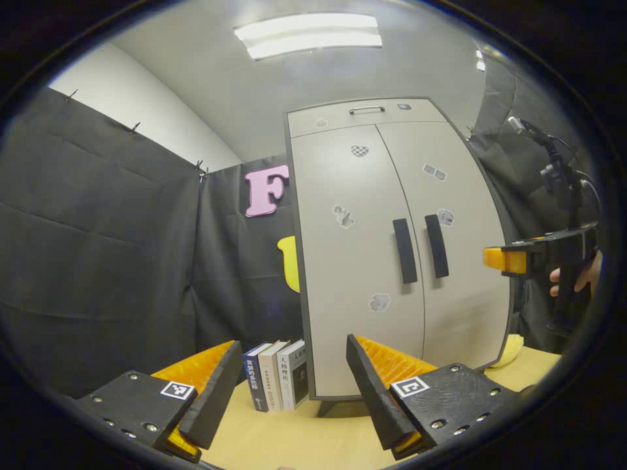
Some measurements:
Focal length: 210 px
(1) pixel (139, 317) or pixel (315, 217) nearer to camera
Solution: Pixel (139, 317) and pixel (315, 217) differ in depth, and the closer of them is pixel (315, 217).
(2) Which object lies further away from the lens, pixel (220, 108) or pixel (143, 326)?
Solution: Between pixel (220, 108) and pixel (143, 326), the one lying at greater depth is pixel (220, 108).
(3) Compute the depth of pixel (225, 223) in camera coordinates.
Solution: Pixel (225, 223) has a depth from the camera of 115.6 centimetres.
